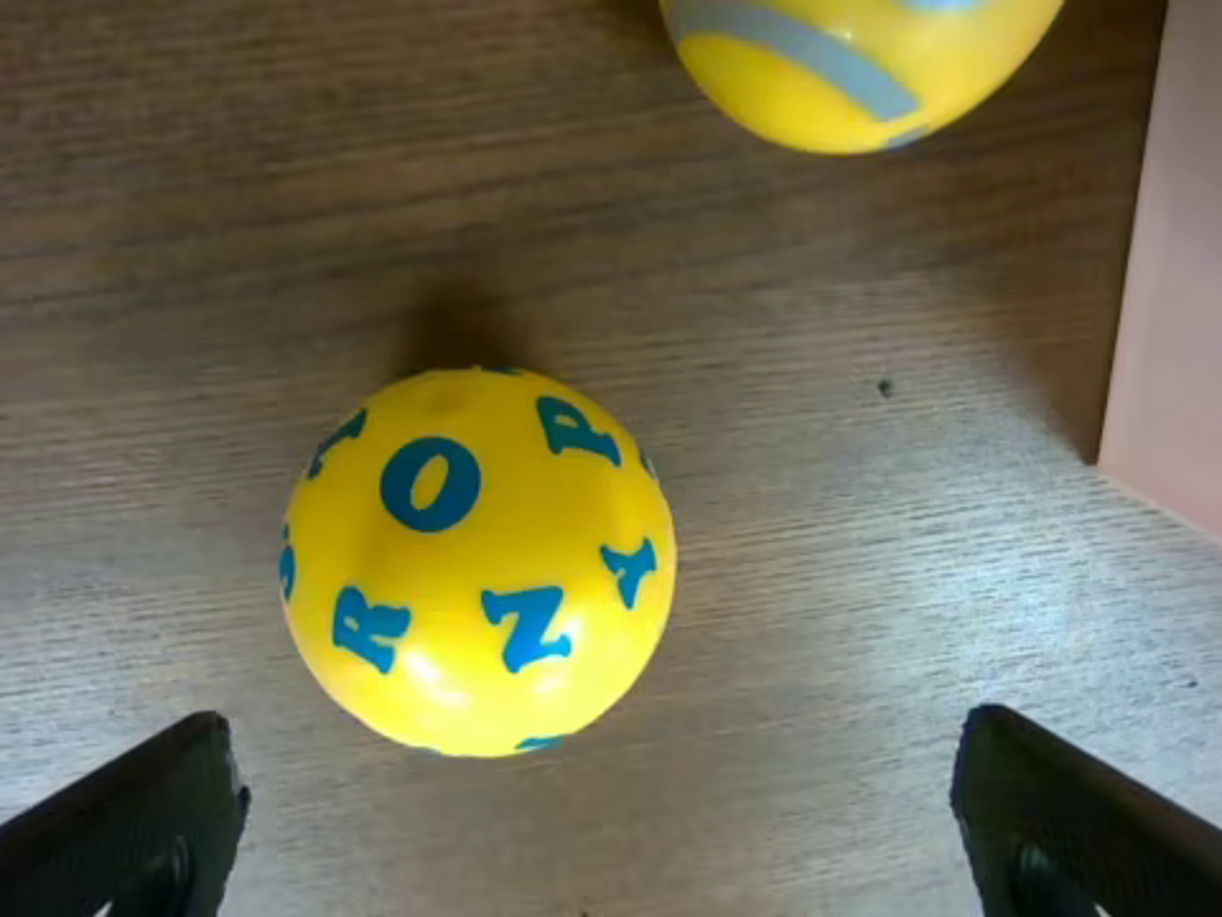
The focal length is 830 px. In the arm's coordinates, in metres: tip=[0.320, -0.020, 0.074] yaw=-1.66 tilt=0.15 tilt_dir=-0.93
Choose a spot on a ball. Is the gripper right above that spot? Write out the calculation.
Ball: pixel (482, 543)
Spot straight below the gripper: (578, 630)
Error right in the picture ~ -0.013 m
Error up in the picture ~ 0.013 m
Picture right, in the arm's axes = (cos(yaw), sin(yaw)) = (cos(-1.66), sin(-1.66)) = (-0.089, -0.996)
Picture up, in the arm's axes = (-sin(yaw), cos(yaw)) = (0.996, -0.089)
Move = error right * picture right + error up * picture up = -0.013 * (-0.089, -0.996) + 0.013 * (0.996, -0.089) = (0.014, 0.012) m
New position = tip + move = (0.320, -0.020) + (0.014, 0.012) = (0.334, -0.008) m
Distance to move = sqrt(0.014**2 + 0.012**2) = 0.018 m
Lined up (within 0.02 m)? 0.018 < 0.02, so yes
